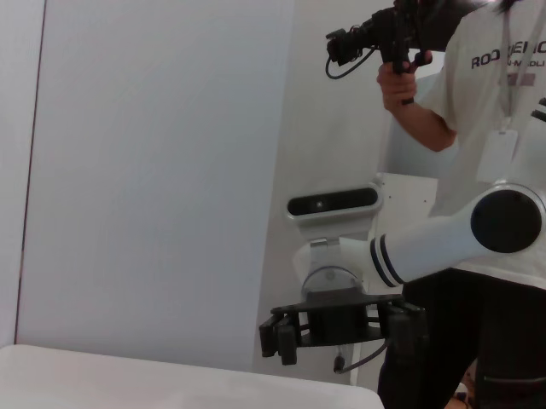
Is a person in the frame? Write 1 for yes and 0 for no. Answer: 1
